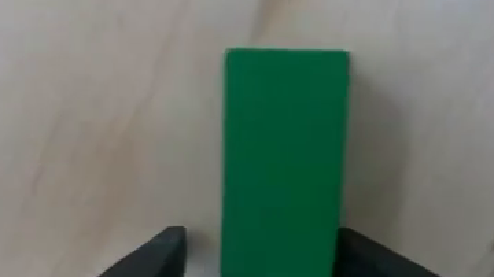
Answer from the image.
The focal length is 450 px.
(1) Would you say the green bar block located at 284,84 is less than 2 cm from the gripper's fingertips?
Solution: no
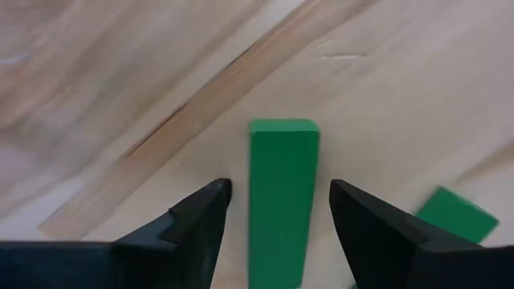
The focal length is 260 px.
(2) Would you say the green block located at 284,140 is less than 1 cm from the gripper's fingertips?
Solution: no
